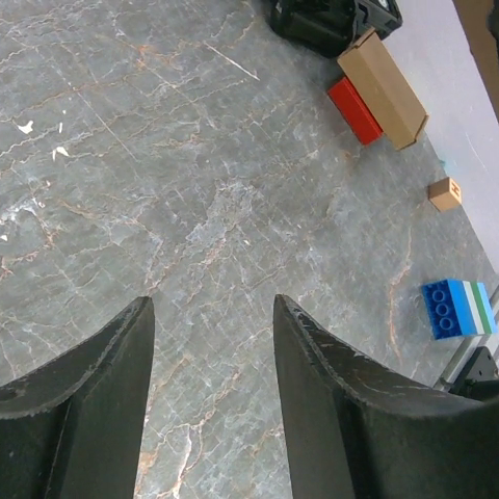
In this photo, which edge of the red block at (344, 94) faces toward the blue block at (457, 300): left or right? right
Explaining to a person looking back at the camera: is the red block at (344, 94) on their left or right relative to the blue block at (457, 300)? right
